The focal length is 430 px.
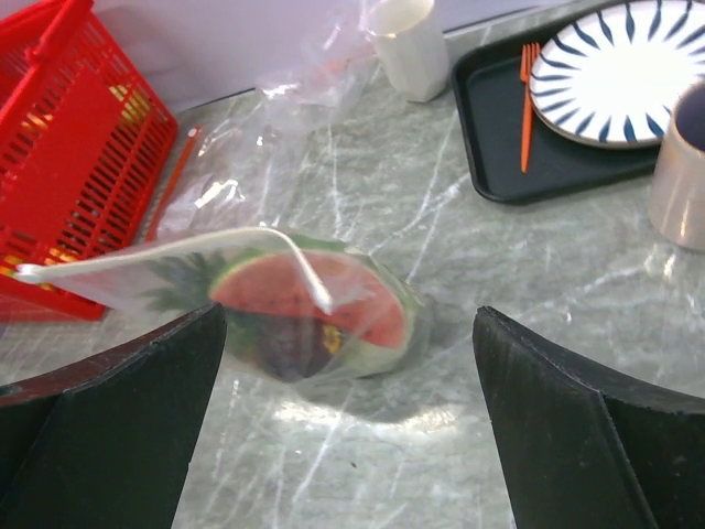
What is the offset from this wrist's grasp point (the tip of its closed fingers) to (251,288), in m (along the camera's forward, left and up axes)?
(0.126, 0.064, 0.002)

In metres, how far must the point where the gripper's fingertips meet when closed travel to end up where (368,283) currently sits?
0.15

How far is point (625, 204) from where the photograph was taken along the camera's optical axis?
40.1 centimetres

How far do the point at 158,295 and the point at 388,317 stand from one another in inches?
6.32

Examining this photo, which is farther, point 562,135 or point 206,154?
point 206,154

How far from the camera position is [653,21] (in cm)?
47.0

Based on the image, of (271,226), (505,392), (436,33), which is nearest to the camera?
(505,392)

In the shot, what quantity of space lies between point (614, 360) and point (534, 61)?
0.36 metres

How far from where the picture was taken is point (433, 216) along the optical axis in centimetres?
47.9

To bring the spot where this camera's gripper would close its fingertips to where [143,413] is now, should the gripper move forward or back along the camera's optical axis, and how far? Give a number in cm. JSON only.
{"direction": "back", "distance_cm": 5.2}

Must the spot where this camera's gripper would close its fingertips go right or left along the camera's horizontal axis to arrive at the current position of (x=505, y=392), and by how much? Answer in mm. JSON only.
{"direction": "right", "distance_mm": 44}

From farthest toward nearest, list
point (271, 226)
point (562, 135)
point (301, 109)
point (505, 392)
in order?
point (301, 109) > point (271, 226) > point (562, 135) > point (505, 392)

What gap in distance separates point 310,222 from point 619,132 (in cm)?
35.2

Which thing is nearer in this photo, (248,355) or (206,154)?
(248,355)

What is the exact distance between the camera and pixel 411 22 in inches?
19.17

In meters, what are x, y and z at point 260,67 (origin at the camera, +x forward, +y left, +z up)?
(0.734, 0.170, 0.331)

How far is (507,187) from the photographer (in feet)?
1.49

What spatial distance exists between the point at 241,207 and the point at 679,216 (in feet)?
1.65

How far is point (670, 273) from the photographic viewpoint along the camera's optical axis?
1.178 feet

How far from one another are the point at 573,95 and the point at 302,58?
0.43 metres

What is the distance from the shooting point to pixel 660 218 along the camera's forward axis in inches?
14.15

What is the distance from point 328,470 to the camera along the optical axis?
1.294ft

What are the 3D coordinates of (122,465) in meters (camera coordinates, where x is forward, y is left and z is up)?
(0.089, 0.049, -0.042)

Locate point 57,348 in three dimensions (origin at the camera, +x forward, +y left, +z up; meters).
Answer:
(0.630, 0.445, -0.127)

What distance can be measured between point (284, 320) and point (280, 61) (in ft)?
1.86

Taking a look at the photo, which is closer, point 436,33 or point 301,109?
point 436,33

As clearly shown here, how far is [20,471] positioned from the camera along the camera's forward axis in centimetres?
6.3
